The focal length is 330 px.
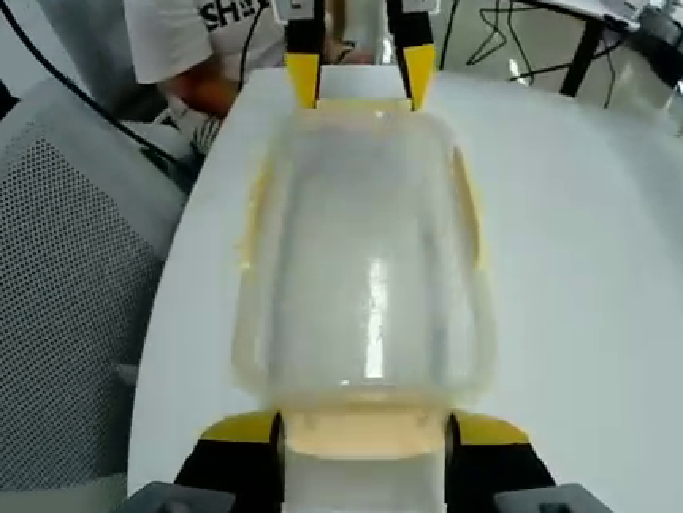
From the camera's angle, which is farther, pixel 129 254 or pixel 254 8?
pixel 254 8

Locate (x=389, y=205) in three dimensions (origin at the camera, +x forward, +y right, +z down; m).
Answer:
(0.223, 0.032, -0.035)

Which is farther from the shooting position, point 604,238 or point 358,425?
point 604,238

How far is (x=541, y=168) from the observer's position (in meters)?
0.282

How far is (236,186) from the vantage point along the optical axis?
0.280m

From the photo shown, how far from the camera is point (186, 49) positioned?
42.0cm

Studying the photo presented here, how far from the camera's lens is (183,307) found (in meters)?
0.225

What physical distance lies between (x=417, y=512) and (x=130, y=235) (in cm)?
28.5

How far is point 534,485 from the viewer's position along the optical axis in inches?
2.23

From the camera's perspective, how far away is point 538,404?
0.178 metres

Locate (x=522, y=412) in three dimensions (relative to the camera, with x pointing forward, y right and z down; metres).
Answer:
(0.177, 0.116, 0.100)

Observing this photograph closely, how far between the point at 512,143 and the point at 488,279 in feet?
0.552

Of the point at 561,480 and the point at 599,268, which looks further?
the point at 599,268

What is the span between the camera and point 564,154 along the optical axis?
0.965 ft

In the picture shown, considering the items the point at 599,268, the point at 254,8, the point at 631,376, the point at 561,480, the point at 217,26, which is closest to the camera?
the point at 561,480

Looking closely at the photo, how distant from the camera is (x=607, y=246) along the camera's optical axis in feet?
0.773

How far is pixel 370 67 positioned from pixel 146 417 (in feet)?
1.422

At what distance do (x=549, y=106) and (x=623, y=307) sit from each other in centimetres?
27.5

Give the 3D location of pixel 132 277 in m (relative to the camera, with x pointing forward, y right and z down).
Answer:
(0.234, -0.170, 0.016)

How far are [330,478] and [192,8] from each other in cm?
62.0

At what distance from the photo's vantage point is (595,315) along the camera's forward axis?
0.671ft

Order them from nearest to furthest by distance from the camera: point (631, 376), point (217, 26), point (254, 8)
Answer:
point (631, 376) → point (217, 26) → point (254, 8)
